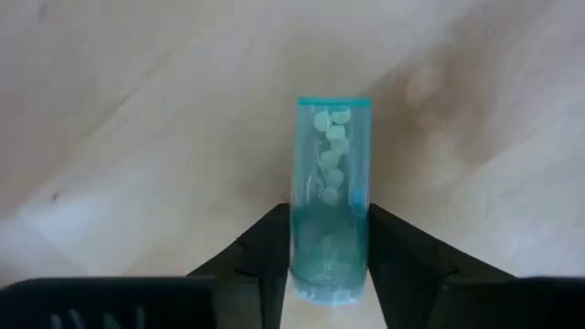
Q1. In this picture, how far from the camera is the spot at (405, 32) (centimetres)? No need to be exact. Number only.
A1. 9

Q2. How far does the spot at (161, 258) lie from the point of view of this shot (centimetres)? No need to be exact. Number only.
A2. 12

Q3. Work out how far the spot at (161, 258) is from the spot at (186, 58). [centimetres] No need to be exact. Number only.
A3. 8

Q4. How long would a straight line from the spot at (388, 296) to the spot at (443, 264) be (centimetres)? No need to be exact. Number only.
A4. 2

